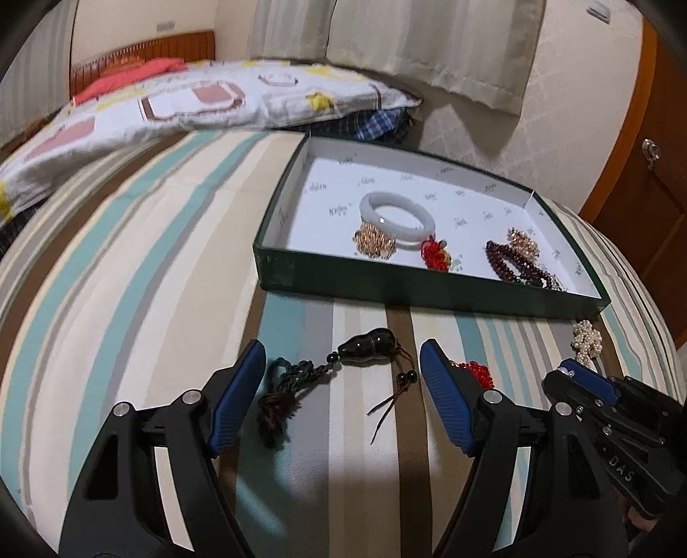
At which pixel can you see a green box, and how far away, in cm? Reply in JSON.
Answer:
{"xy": [335, 286], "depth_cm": 15.5}

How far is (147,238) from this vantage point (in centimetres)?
17.0

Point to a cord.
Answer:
[365, 347]

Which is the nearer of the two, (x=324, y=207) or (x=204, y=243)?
(x=204, y=243)

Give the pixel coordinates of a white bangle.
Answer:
[396,212]

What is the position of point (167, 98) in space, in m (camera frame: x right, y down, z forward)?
(-0.419, -0.428, 0.415)

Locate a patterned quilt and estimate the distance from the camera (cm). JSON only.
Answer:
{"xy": [180, 102], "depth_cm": 41.6}

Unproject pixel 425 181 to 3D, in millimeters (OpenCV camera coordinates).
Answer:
(102, -119, 303)

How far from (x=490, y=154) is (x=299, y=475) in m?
1.009

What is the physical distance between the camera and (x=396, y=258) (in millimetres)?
197

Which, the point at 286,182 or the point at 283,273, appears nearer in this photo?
the point at 283,273

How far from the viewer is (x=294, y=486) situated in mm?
88

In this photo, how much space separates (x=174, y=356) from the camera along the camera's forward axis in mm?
118

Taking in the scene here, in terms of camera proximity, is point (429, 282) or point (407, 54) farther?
point (407, 54)

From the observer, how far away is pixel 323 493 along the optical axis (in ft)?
0.287

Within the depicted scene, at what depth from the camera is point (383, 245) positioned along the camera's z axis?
0.196 meters

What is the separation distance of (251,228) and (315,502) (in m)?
0.186

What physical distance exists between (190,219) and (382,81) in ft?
3.260

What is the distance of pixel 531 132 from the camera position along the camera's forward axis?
611 mm

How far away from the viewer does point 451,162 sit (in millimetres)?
293

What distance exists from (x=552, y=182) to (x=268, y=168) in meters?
0.897

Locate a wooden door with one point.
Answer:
(644, 163)

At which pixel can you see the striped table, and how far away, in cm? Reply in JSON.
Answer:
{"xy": [128, 274], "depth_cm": 14.4}
